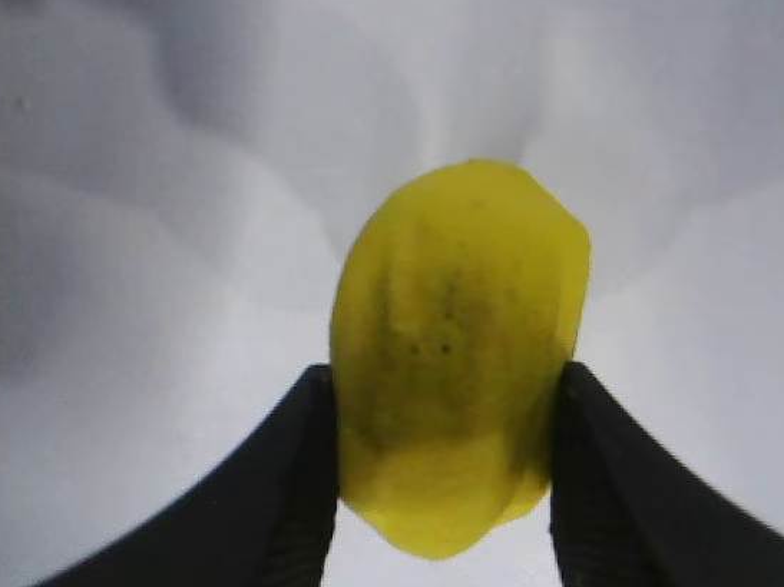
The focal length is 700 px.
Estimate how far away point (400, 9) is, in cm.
16.0
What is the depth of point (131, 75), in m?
0.166
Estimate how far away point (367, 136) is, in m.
0.168
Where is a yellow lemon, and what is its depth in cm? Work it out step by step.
Pixel: (460, 298)
Edges: (331, 334), (558, 378)
Apparent size = √((558 - 331)² + (378 - 334)²) = 231 px
Actual size ≈ 3.6 cm
Depth = focal length × actual size / apparent size = 700 × 3.6 / 231 = 10.9 cm
